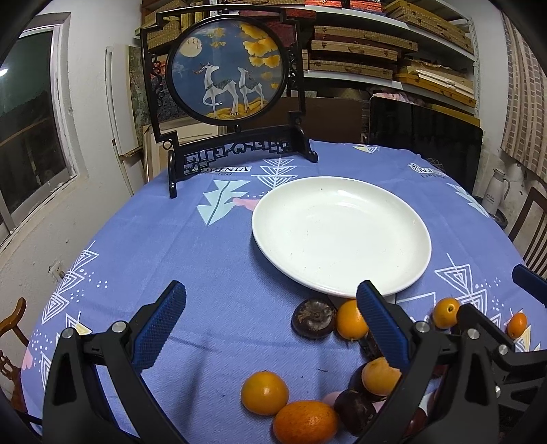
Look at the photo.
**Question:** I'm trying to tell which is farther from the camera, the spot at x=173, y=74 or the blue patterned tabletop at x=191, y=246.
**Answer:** the spot at x=173, y=74

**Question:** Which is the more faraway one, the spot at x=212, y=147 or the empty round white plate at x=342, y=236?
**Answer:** the spot at x=212, y=147

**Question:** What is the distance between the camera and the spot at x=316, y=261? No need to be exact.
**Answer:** 25 cm

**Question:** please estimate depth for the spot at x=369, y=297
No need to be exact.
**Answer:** 9 cm

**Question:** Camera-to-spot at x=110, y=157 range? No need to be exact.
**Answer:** 101 cm

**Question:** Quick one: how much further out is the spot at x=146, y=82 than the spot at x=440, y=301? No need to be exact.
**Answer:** 16 cm

